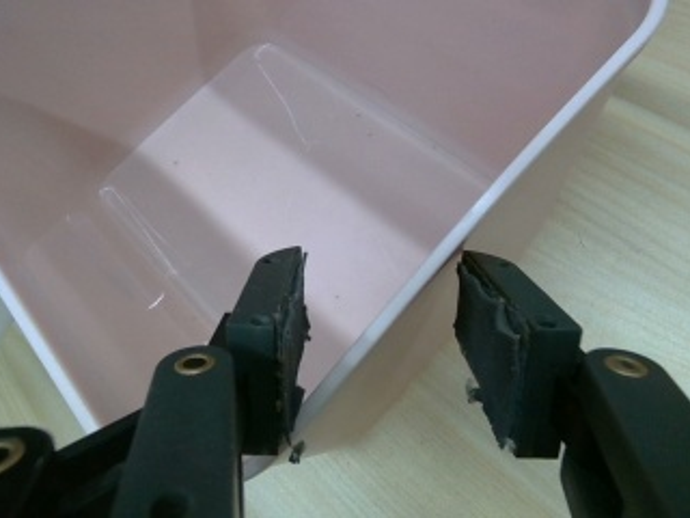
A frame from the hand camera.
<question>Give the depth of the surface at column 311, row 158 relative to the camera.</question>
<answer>25.0 cm.</answer>
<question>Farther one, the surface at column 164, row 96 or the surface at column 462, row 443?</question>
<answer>The surface at column 164, row 96.</answer>
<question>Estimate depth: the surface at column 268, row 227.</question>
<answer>24.0 cm.</answer>
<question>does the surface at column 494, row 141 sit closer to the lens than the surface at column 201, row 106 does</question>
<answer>Yes.</answer>
